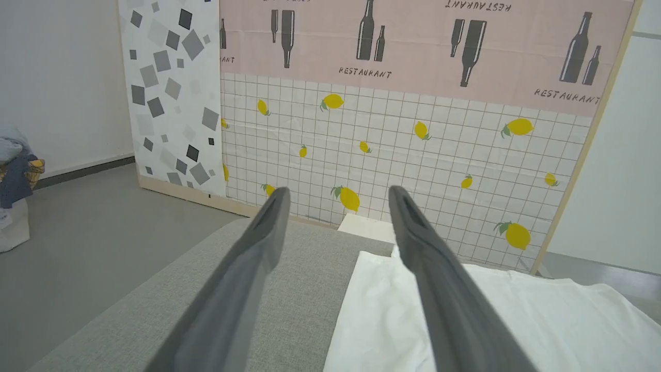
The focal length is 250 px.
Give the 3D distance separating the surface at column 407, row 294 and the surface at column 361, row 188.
67 centimeters
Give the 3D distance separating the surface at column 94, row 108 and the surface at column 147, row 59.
68 centimeters
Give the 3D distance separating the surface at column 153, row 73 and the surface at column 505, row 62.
136 centimeters
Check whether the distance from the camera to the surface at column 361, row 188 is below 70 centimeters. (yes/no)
No
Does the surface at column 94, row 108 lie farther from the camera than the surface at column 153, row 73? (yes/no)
Yes
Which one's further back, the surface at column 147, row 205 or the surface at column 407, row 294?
The surface at column 147, row 205
